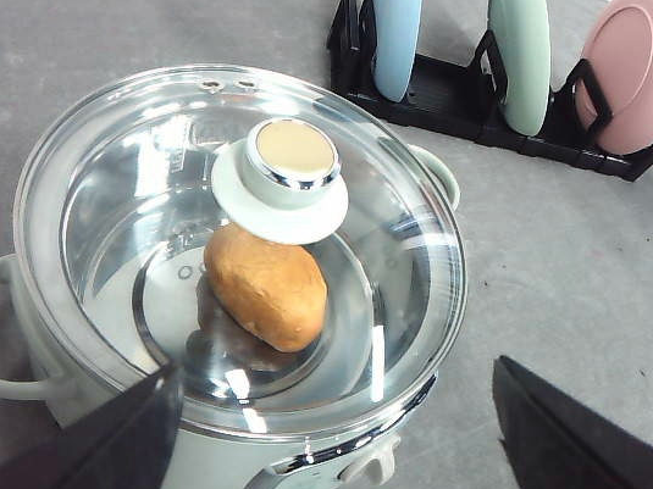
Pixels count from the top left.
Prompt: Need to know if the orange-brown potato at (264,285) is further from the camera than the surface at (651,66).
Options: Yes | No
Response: No

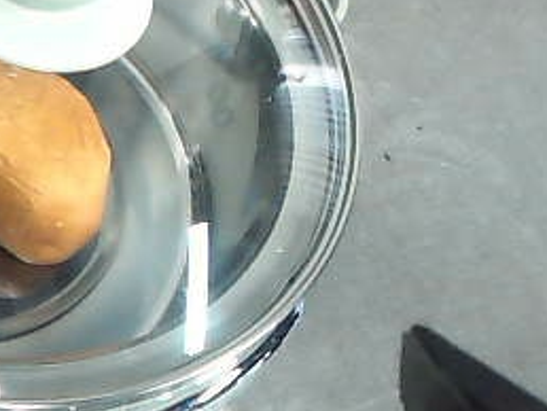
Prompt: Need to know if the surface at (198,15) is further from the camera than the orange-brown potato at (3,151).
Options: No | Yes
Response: Yes

